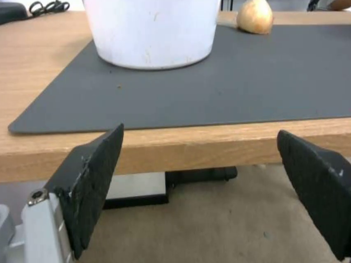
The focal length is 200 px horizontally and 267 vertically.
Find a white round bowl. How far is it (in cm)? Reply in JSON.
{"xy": [152, 25], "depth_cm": 25.8}
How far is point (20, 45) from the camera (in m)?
0.38
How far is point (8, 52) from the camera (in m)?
0.35
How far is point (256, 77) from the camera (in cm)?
28.0
